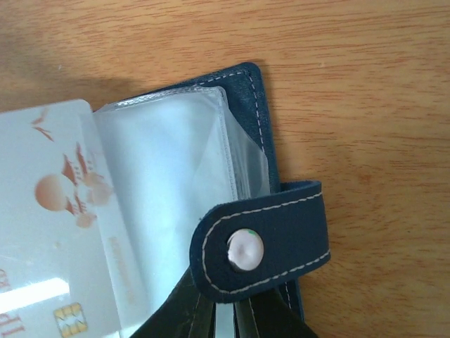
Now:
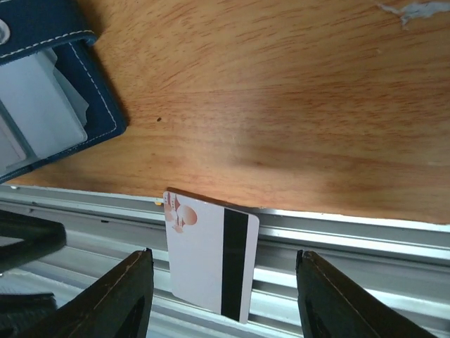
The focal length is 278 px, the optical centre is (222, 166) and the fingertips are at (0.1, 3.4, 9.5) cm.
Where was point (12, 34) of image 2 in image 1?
[265, 254]
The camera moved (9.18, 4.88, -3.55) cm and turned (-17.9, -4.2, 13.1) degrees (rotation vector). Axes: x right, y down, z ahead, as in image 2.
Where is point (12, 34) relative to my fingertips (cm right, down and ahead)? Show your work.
Same point in image 1: (265, 254)
Lens distortion: small
Without the rotation = (265, 254) rotated by (17.9, 4.2, -13.1) degrees = (293, 152)
Disparity in x = 293 - 12 = 281 px
Pixels from centre = 293 - 222 = 71 px
Depth = (focal length * move right - pixels from centre * move ahead) / disparity = (278 * 9.18 - 71 * (-3.55)) / 281 = (2552.04 - (-252.05)) / 281 = 2804.09 / 281 = 10.0 cm
Right of the camera: about -7.7 cm
Down from the camera: about -4.8 cm
From the fingertips = (right, down, depth) - fingertips = (-7.7, -4.8, 10.0) - (0.1, 3.4, 9.5) = (-7.8, -8.2, 0.5) cm
Between the fingers? no
